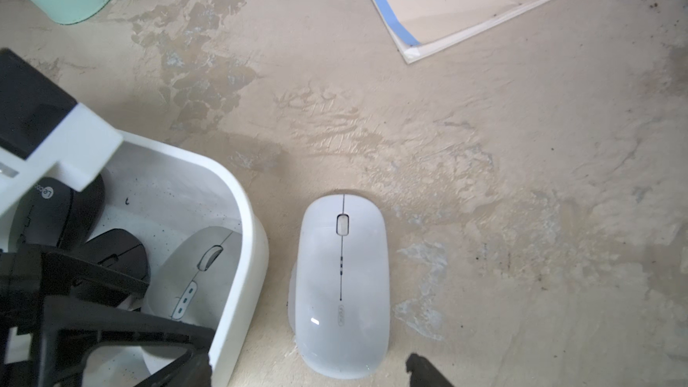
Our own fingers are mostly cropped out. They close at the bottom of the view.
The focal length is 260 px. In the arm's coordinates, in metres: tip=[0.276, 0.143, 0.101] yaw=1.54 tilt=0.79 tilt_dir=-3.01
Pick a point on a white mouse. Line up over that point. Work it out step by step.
White mouse: pixel (338, 293)
Going straight down, the gripper lands at: (327, 352)
Gap right in the image ≈ 0.007 m
Gap up in the image ≈ 0.031 m
Image right, in the arm's axes = (cos(yaw), sin(yaw)) = (cos(1.54), sin(1.54)) = (0.031, 1.000)
Image up, in the arm's axes = (-sin(yaw), cos(yaw)) = (-1.000, 0.031)
Move = gap right × image right + gap up × image up = 0.007 × (0.031, 1.000) + 0.031 × (-1.000, 0.031) = (-0.031, 0.008) m
Goal = tip + move = (0.276, 0.143) + (-0.031, 0.008) = (0.245, 0.151) m
Distance to move = √((-0.031)² + 0.008²) = 0.032 m
Lined up before moving (within 0.02 m)? 0.032 ≥ 0.02, so no
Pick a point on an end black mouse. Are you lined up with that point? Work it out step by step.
End black mouse: pixel (57, 214)
Going straight down, the gripper lands at: (327, 352)
Gap right in the image ≈ -0.203 m
Gap up in the image ≈ 0.086 m
Image right, in the arm's axes = (cos(yaw), sin(yaw)) = (cos(1.54), sin(1.54)) = (0.031, 1.000)
Image up, in the arm's axes = (-sin(yaw), cos(yaw)) = (-1.000, 0.031)
Move = gap right × image right + gap up × image up = -0.203 × (0.031, 1.000) + 0.086 × (-1.000, 0.031) = (-0.092, -0.200) m
Goal = tip + move = (0.276, 0.143) + (-0.092, -0.200) = (0.184, -0.057) m
Distance to move = √((-0.092)² + (-0.200)²) = 0.220 m
Lined up (within 0.02 m)? 0.220 ≥ 0.02, so no
